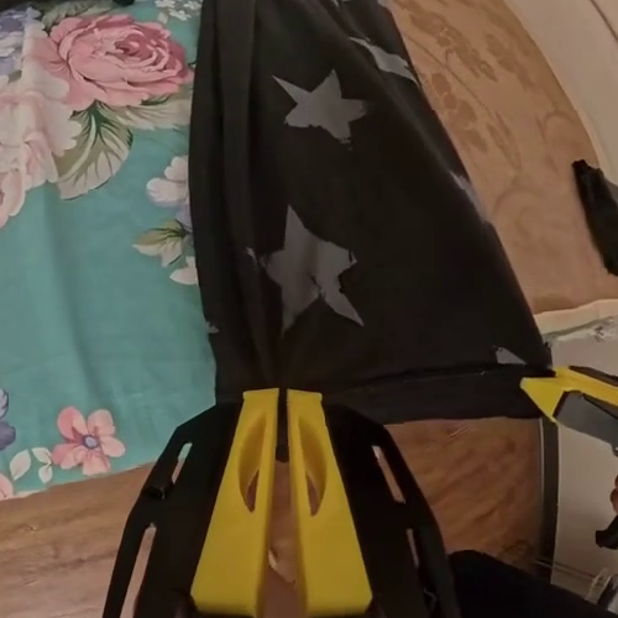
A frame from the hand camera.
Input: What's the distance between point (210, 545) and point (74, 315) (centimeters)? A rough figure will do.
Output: 14 centimeters
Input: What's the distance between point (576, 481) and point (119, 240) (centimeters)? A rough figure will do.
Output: 157 centimeters
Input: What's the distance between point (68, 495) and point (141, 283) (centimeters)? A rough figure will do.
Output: 60 centimeters
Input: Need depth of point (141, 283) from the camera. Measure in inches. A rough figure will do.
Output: 7 inches
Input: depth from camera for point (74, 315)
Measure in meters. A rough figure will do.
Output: 0.15 meters
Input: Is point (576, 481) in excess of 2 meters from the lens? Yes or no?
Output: No
